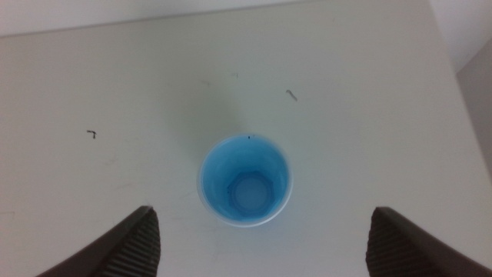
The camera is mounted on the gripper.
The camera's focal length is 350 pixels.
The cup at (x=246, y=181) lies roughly 22 centimetres from the fingertips.
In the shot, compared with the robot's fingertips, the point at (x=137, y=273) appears lower.
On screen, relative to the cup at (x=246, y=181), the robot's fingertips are lower.
